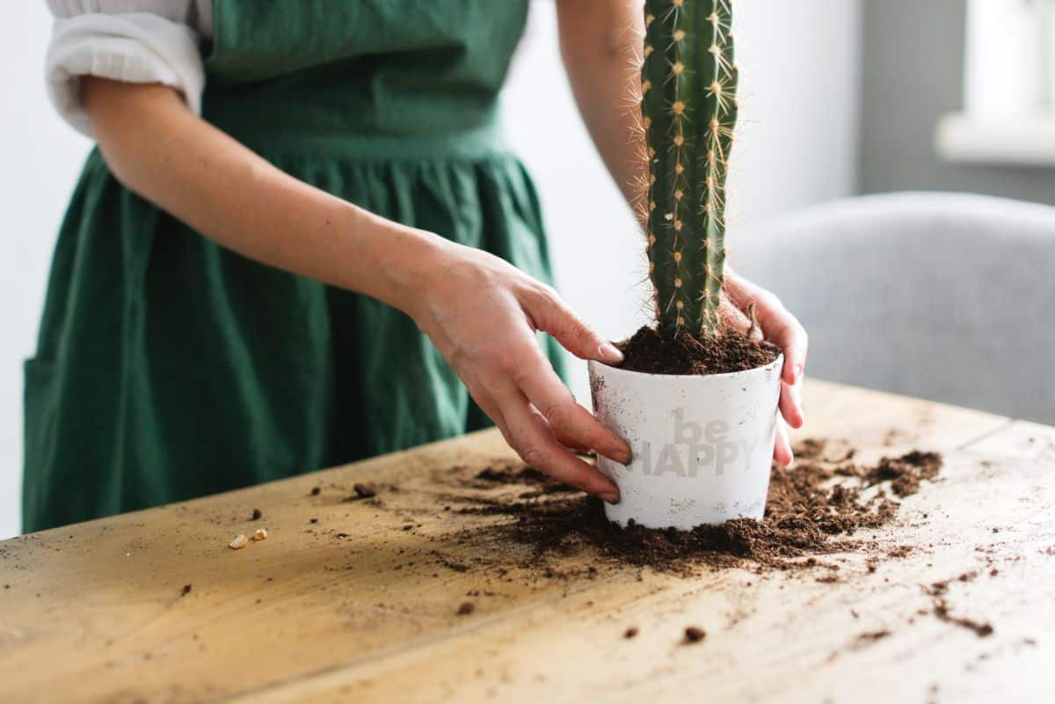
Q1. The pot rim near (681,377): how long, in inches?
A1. 5.5 in

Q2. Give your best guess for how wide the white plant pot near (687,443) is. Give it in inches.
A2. 4.8 in

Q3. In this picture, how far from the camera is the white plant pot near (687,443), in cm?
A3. 112.1 cm

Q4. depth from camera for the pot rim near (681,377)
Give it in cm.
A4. 110.2 cm

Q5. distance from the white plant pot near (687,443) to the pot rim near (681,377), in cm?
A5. 5.0 cm

